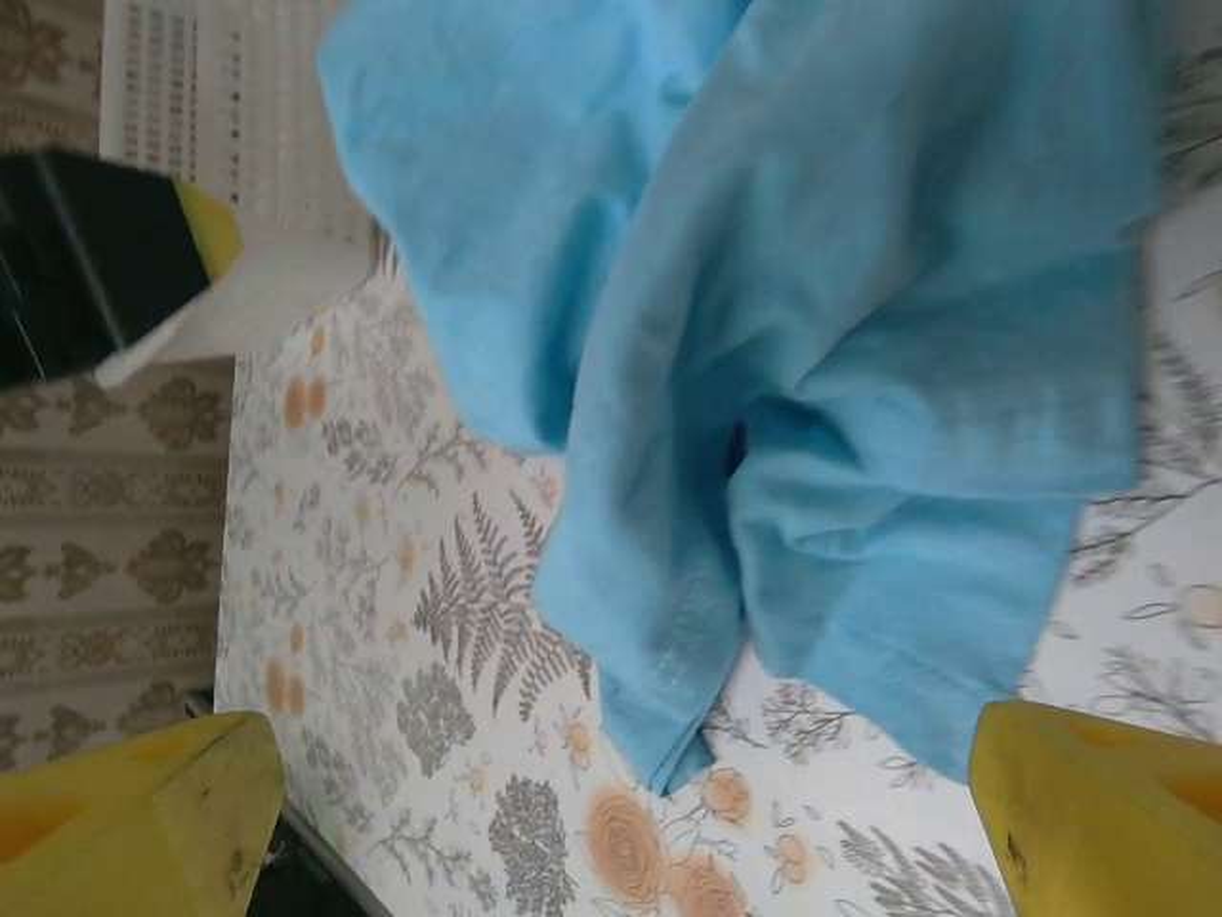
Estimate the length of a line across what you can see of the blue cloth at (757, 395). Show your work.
Real size ~ 16.9 cm
Edge pixels: (453, 395), (1135, 395)
Size in the image = 1135 - 453 = 682 px
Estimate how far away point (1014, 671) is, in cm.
17.7
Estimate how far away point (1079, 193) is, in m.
0.14
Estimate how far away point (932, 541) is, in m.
0.19
